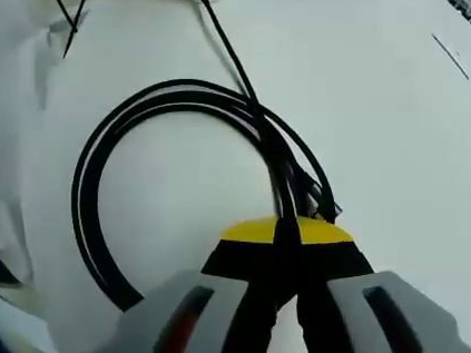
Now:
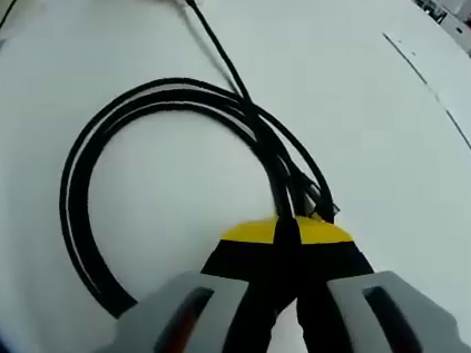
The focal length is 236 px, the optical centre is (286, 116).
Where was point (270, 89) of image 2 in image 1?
[369, 74]
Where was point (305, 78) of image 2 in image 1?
[389, 67]
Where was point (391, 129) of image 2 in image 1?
[449, 111]
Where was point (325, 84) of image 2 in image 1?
[403, 73]
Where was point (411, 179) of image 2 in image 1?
[465, 148]
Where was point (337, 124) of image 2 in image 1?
[416, 103]
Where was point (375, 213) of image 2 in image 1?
[446, 167]
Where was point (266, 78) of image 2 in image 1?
[364, 65]
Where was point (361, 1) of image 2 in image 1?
[410, 4]
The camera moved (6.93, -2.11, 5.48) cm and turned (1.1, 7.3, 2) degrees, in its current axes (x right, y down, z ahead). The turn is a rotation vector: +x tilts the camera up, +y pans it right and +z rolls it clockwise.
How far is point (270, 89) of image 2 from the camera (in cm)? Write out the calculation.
Same point in image 1: (369, 74)
Lens distortion: too large to triangulate
Depth by eye ≈ 19.3 cm
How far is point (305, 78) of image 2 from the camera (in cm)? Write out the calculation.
Same point in image 1: (389, 67)
Lens distortion: too large to triangulate
Depth by eye ≈ 21.7 cm
